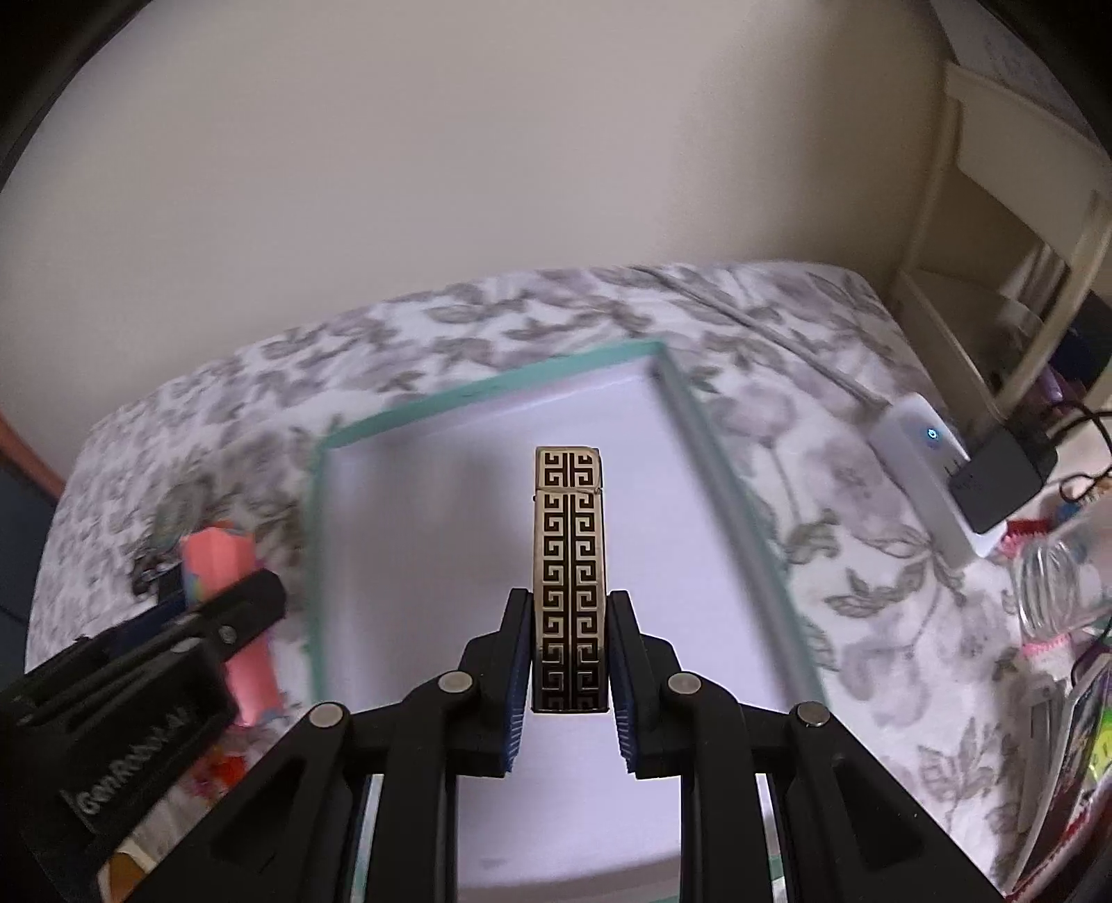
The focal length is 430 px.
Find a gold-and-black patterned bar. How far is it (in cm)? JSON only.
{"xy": [569, 550], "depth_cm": 11.8}
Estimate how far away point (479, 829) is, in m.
0.154
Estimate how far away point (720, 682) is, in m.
0.177
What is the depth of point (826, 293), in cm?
30.6
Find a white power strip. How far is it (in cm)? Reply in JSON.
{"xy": [912, 443], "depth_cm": 19.6}
